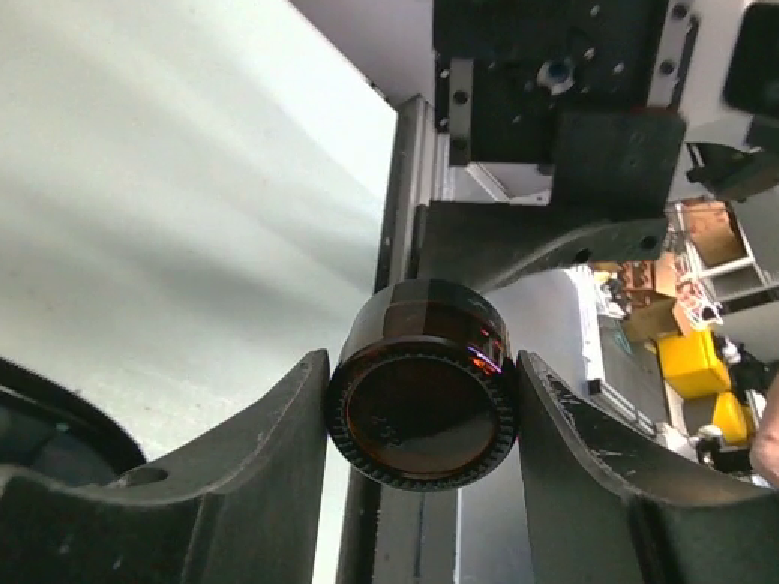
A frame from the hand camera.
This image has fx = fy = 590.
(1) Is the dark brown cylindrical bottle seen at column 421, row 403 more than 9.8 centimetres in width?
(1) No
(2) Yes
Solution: 1
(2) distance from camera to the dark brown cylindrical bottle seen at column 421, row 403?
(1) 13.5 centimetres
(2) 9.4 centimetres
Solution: 1
